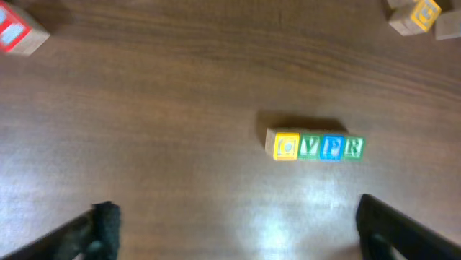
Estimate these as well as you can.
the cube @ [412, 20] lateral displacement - right: 8.3 in
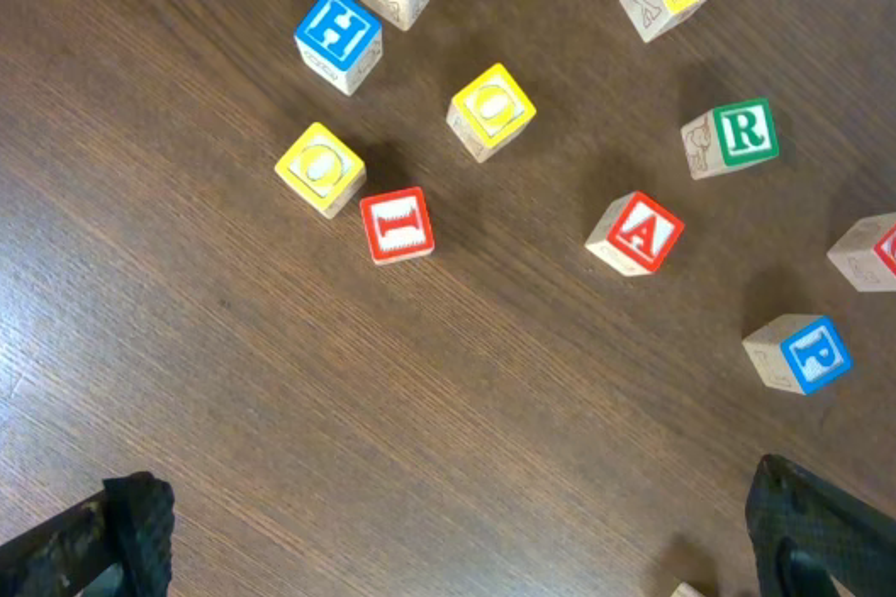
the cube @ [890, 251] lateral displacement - right: 8.9 in
